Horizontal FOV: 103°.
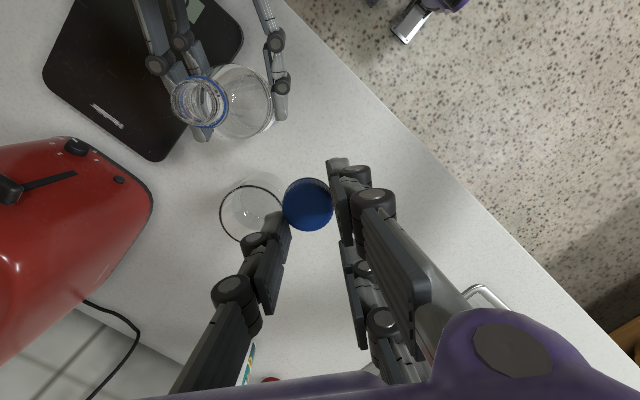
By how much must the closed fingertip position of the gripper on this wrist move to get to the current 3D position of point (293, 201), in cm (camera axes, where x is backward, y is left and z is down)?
(-0.2, 1.0, -1.9)

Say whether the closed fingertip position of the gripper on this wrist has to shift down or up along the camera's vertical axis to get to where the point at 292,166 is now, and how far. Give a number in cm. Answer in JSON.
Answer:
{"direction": "up", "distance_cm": 7.0}

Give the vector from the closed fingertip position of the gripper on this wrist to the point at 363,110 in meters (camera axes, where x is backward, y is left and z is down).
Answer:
(-0.213, -0.066, -0.145)

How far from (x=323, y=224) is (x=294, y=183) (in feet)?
0.10

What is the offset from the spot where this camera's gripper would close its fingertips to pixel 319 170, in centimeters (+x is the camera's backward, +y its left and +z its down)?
(-24.2, -0.4, -6.5)

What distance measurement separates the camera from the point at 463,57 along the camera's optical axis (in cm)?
114.7

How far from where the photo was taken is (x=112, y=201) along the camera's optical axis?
0.32 meters

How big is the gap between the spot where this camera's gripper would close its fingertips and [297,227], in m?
0.01

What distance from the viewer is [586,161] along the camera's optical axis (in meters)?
1.32

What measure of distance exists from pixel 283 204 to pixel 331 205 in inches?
1.09

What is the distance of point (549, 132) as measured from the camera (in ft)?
4.16

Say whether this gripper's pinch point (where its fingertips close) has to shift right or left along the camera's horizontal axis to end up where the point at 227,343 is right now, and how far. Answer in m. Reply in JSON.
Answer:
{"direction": "left", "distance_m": 0.024}

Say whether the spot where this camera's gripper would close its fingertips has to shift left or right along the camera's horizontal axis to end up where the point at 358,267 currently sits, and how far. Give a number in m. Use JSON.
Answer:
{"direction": "right", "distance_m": 0.025}

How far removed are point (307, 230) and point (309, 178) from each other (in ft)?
0.10

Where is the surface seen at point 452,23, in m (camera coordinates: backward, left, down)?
(-1.101, -0.566, -0.754)

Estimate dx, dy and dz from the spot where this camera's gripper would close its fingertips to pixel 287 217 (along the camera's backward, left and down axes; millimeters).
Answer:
(-5, 14, -10)

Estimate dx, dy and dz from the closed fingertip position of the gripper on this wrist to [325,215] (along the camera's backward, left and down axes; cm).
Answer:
(-0.6, -0.8, -1.1)

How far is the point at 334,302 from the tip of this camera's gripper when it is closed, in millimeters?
373

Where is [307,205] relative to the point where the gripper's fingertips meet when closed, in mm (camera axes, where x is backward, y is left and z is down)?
(-3, 2, -17)

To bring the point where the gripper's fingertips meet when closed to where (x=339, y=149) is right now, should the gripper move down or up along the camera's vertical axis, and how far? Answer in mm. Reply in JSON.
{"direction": "up", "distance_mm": 94}
